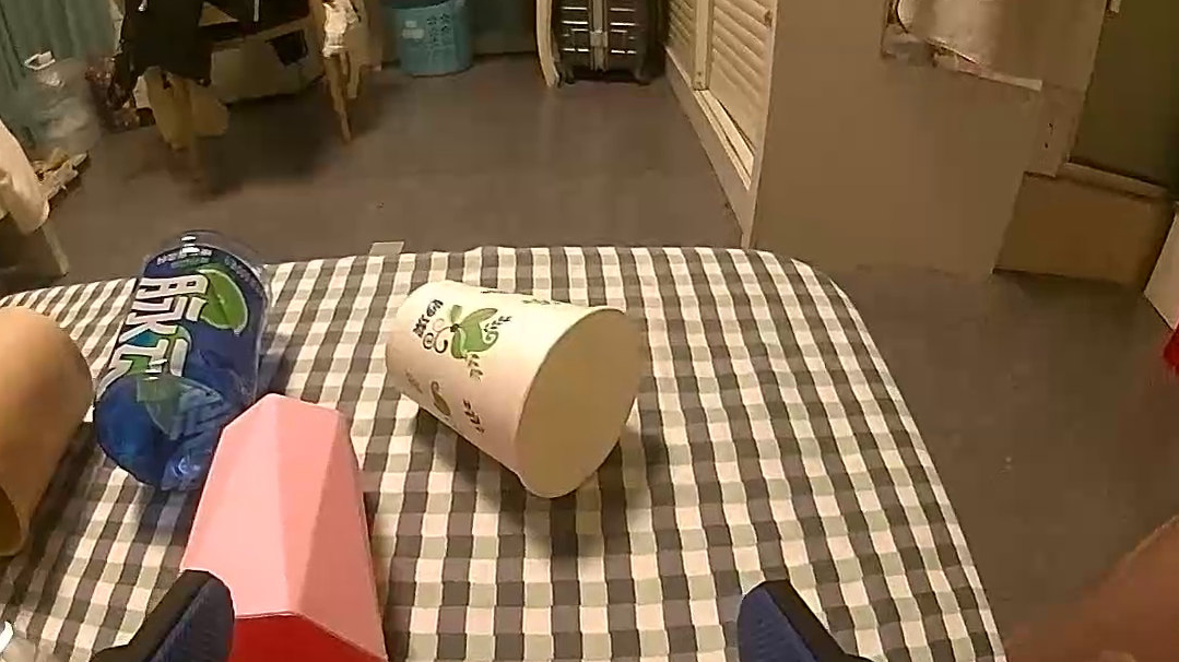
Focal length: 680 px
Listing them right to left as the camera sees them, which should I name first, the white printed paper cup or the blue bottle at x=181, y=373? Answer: the white printed paper cup
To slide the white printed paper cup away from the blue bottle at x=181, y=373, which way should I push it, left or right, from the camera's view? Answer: right
